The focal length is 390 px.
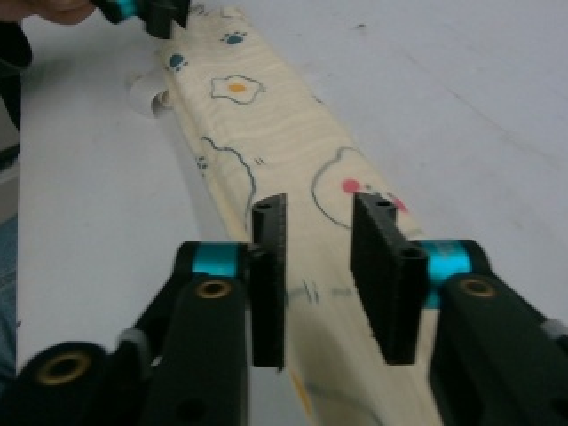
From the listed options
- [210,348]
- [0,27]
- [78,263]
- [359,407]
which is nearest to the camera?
[210,348]

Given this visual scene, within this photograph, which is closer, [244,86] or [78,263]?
[78,263]

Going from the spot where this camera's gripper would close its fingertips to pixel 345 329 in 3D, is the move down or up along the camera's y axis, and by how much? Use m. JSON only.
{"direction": "down", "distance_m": 0.033}

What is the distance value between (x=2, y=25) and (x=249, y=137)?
25.1cm

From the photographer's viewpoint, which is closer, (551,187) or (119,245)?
(551,187)

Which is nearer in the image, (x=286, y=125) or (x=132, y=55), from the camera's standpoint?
(x=286, y=125)

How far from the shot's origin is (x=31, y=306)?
0.199 m

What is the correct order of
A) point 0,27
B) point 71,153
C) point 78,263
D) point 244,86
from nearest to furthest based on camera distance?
point 78,263, point 244,86, point 71,153, point 0,27

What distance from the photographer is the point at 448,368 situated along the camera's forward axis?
2.53 inches

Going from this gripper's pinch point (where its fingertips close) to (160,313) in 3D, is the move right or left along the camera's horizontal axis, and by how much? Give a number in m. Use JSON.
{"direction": "left", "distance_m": 0.029}

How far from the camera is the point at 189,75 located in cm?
25.4

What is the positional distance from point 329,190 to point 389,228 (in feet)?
0.319

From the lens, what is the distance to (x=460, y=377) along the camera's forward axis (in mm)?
61

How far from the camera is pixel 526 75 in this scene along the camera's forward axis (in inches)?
8.09

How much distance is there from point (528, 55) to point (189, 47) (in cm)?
21.6

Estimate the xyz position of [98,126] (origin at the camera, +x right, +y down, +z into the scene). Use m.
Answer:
(-0.132, -0.061, 0.273)

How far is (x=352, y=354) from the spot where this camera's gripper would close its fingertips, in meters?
0.041

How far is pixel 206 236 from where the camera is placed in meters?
0.196

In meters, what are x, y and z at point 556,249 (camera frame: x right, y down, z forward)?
(0.107, 0.014, 0.152)

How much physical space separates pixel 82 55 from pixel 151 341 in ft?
1.168

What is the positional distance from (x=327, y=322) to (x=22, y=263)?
0.185 m

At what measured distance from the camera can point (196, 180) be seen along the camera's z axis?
22.0 centimetres

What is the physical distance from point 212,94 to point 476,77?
6.03 inches

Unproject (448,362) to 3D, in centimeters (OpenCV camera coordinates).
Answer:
(2.7, 2.5, 6.4)

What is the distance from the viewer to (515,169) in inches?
6.91

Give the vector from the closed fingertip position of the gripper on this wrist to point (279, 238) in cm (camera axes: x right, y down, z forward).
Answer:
(-0.9, -0.1, -3.0)

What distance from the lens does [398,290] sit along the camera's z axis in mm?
74
